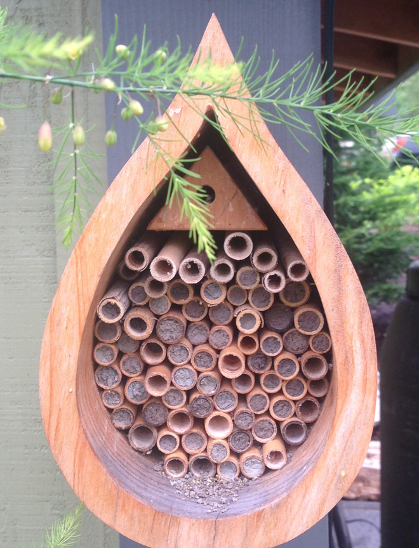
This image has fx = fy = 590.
Before the grasp: does the bundle of hollow reed tube seen at <213, 353> fit within a 7 cm grip aperture?
(A) No
(B) Yes
Answer: (A) No
distance from camera to the bundle of hollow reed tube seen at <213, 353>?
(A) 27.8 cm
(B) 50.0 cm
(C) 8.6 cm
(D) 15.4 cm
Answer: (A) 27.8 cm
For my lab report, what is the width of the bamboo tube seen at <170, 257>, in cm?
Answer: 1.0 cm
Tell me the distance between the bamboo tube seen at <170, 257> and the bundle of hollow reed tube seen at <213, 353>.
(A) 5.3 cm
(B) 3.6 cm
(C) 11.4 cm
(D) 7.8 cm
Answer: (A) 5.3 cm
